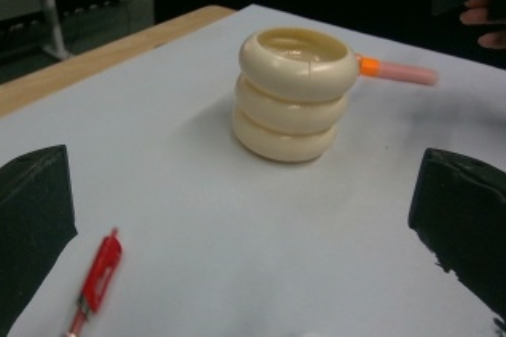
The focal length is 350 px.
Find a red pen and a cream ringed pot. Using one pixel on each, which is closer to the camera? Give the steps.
Red pen: at (108, 253), depth ≈ 22.9 cm
Cream ringed pot: at (298, 64), depth ≈ 26.8 cm
Compare the depths: 22.9 < 26.8
Answer: red pen
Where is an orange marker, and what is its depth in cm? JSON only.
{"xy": [376, 69], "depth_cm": 47.7}
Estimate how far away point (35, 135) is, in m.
0.33
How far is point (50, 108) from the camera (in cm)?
37.0
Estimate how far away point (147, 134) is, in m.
0.35
